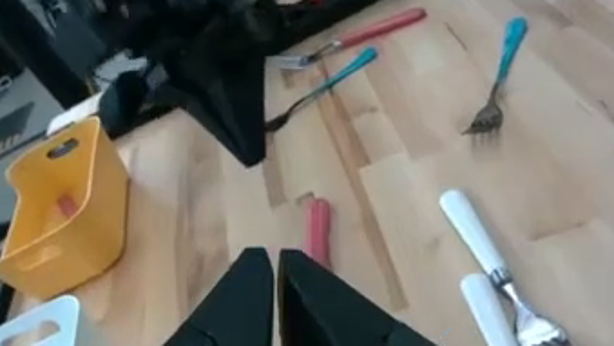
What distance separates pixel (x=187, y=42) from pixel (x=459, y=232) in mm? Number only. Answer: 231
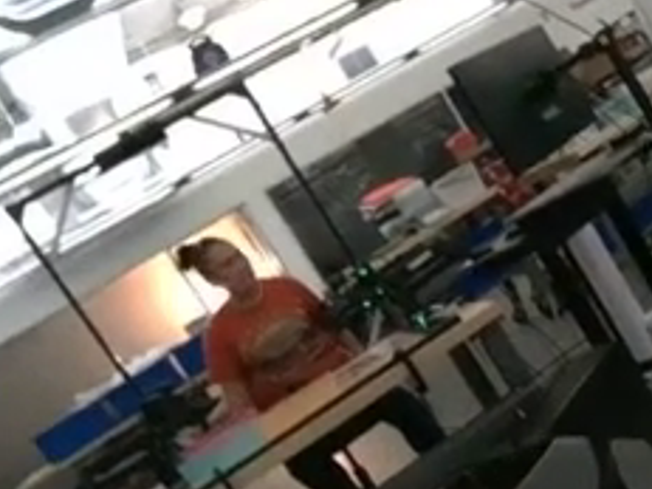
What distance separates pixel (x=551, y=176) from pixel (x=399, y=105) in mm? Number only. Answer: 1920
